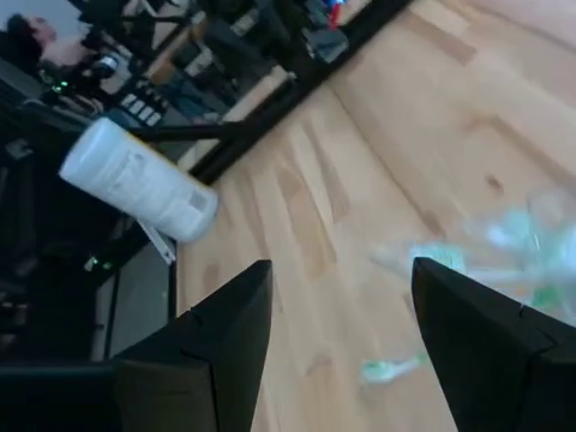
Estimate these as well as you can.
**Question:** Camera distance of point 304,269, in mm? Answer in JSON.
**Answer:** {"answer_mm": 456}

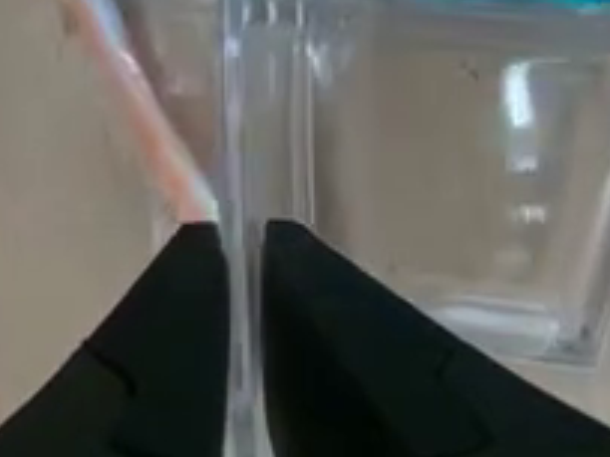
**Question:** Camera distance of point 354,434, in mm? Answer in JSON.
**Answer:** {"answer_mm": 78}

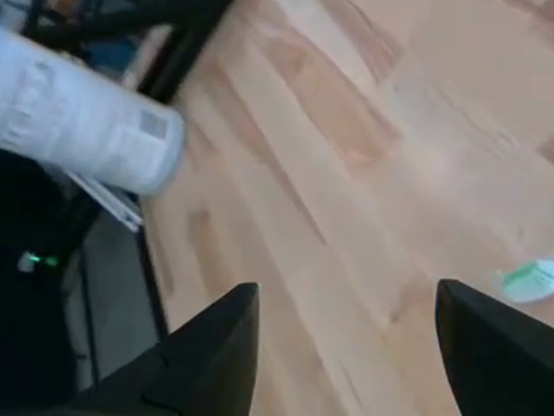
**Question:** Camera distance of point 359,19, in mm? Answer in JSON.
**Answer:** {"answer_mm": 384}

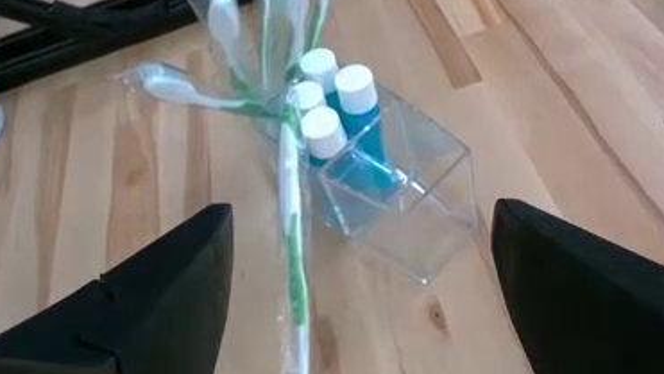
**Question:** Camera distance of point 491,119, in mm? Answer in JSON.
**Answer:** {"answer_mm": 413}

